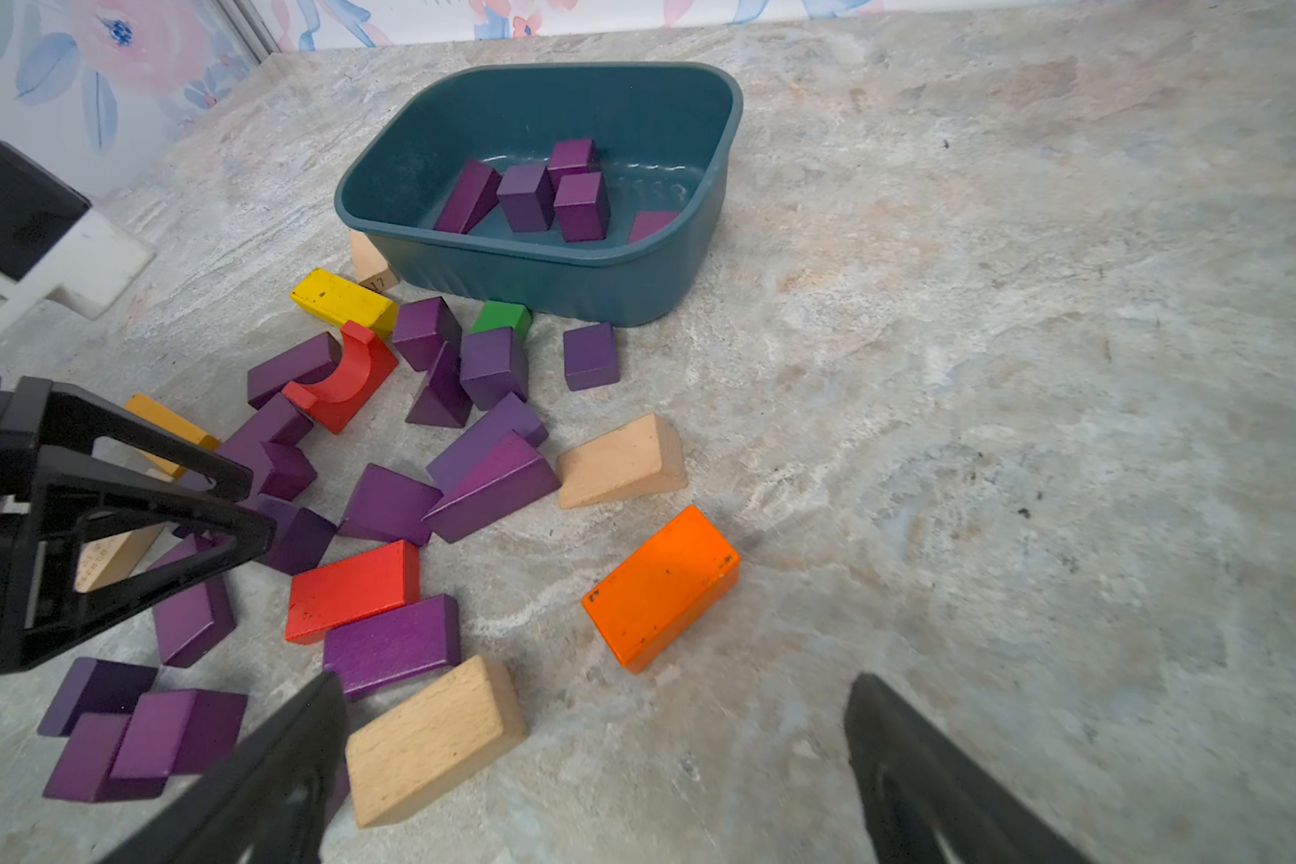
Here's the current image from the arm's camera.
* **the orange block seen at x=648, y=602 tip-to-tip length:** 66 mm
* **the orange block seen at x=648, y=602 grasp width:** 38 mm
* **farther one between the purple cube seen at x=582, y=202 and the orange block seen at x=648, y=602:** the purple cube
* **farther target (the dark teal plastic tub, the tan block seen at x=456, y=727):** the dark teal plastic tub
* **d(the dark teal plastic tub seen at x=657, y=114, the orange block seen at x=648, y=602):** 297 mm
